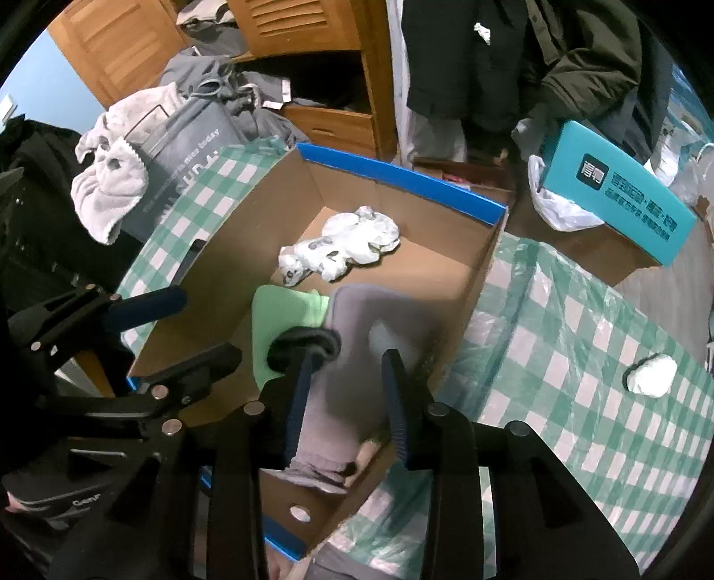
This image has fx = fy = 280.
1. Can you tell how far point 456,240 is from the camera? Report lengths in meters. Reply in plain English.
Around 0.256 metres.
2. Please tell me whether point 319,486 or point 193,335 is farther from the camera. Reply in plain English.
Point 193,335 lies farther out.
3. What is the Euclidean distance between point 308,174 and point 239,447? Report lengths in meters. Reply in plain English.
~0.300 metres
4. I need the actual distance from point 456,240 to point 451,216, not the on-screen one. Report lengths in meters. Reply in plain English.
My estimate is 0.034 metres.
5. Tell me the distance from the camera to point 313,296. Report lengths in meters. Reply in plain English.
The depth is 0.301 metres.
6. Which has the lower depth value, point 451,216 or point 239,447? Reply in plain English.
Point 239,447 is the nearer one.
7. What is the distance between the camera and point 308,174? Report lengths in meters. Reply in plain English.
I'd estimate 0.303 metres.
8. Distance from point 313,296 to point 319,486? Report lengths in meters. Reply in plain English.
Close to 0.195 metres.
